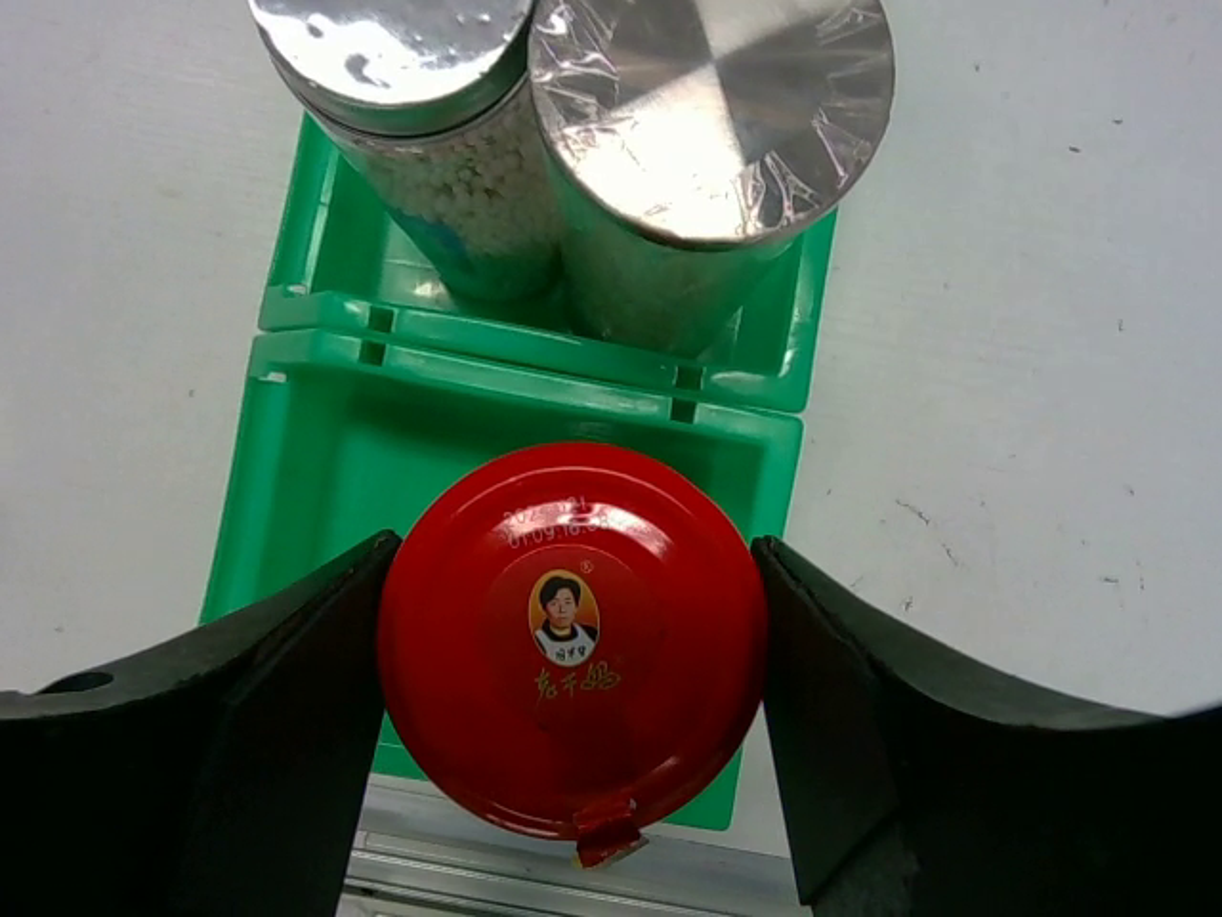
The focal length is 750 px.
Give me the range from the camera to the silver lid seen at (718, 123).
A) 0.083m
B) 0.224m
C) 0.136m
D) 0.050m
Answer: C)
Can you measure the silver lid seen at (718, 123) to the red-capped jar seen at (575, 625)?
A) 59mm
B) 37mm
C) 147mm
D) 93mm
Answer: D)
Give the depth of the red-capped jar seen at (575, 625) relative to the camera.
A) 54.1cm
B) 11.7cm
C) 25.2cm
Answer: B)
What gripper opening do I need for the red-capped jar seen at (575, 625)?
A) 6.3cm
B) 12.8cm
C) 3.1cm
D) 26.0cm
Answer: A)
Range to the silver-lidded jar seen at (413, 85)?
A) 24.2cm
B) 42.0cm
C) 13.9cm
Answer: C)
